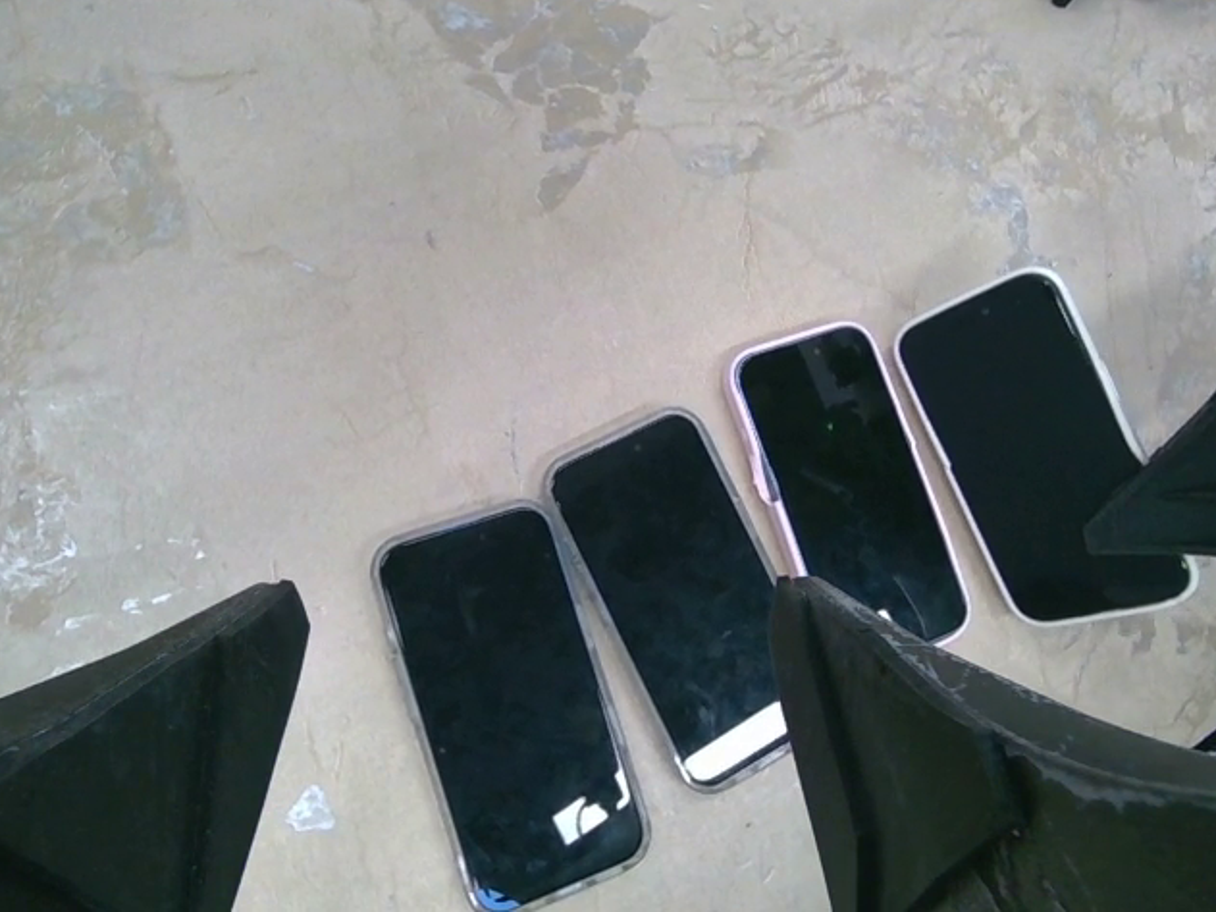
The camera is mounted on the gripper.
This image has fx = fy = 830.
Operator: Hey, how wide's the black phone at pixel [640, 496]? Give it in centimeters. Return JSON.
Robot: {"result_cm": 7.0}
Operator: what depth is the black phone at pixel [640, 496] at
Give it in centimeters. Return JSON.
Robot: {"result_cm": 34.6}
